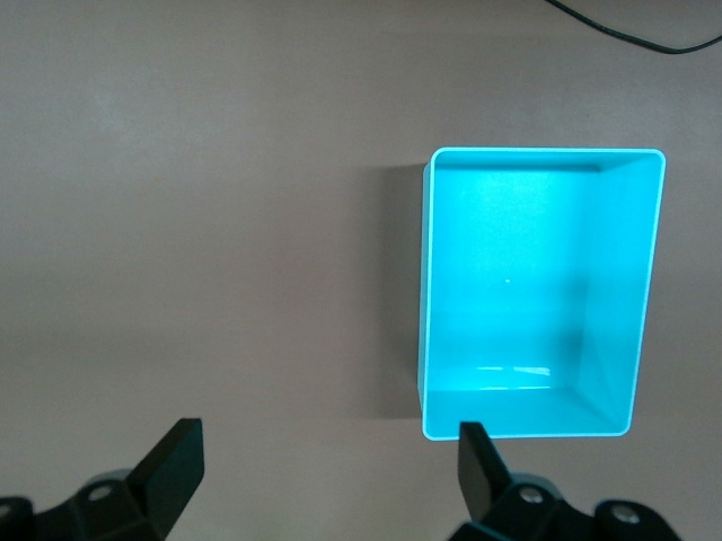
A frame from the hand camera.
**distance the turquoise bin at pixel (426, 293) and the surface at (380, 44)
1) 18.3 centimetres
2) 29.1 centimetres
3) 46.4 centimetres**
2

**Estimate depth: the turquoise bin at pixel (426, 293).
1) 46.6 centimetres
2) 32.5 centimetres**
1

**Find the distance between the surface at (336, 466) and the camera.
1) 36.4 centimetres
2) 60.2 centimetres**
2

